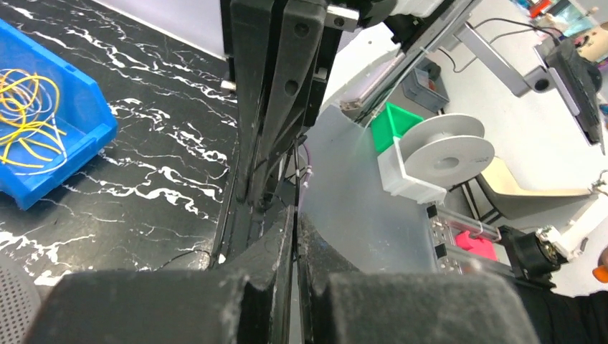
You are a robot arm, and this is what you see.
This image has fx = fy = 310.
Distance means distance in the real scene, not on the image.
The estimated distance from point column 158, row 155 to point column 464, row 40 is 659 millimeters.
The vector from point column 589, row 225 to point column 398, row 66 has a length of 550 millimeters.
Between point column 158, row 155 and point column 464, row 40, the nearer to the camera turns out to be point column 158, row 155.
The estimated depth of point column 291, row 193 from the camera is 610 millimeters.
As far as I can tell, point column 398, row 66 is 710 millimeters from the camera.
